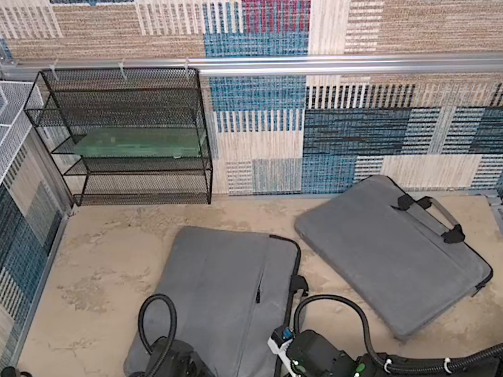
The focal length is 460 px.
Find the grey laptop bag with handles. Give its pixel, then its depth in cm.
(409, 268), 103.6 cm
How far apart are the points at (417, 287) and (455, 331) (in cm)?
12.0
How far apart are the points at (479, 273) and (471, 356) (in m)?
0.566
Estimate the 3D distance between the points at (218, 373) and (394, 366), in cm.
38.3
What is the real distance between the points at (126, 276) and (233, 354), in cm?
34.3
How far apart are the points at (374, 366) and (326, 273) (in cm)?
43.5
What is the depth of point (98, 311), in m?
1.020
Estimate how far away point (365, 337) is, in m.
0.724
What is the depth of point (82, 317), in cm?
101.7
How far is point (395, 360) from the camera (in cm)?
63.3
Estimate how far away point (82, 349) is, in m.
0.964
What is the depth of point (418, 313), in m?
0.986
